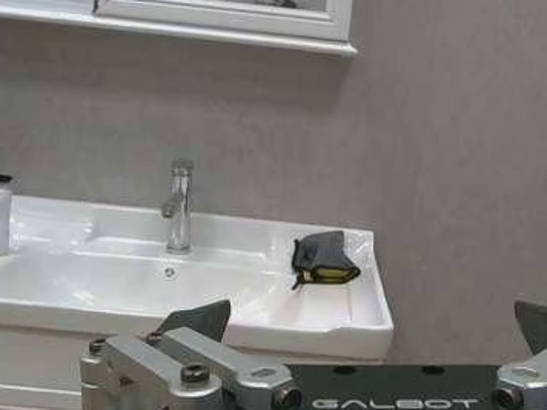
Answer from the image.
1. Please report the distance between the lens and the point at x=361, y=251. Report lengths in m. A rough figure will do.
1.2
2. Please report the distance between the lens and the point at x=33, y=409. Report lengths in m. A rough figure will do.
0.9
3. Please report the distance between the lens and the point at x=275, y=134. Report lengths in m. A rough figure will do.
1.2
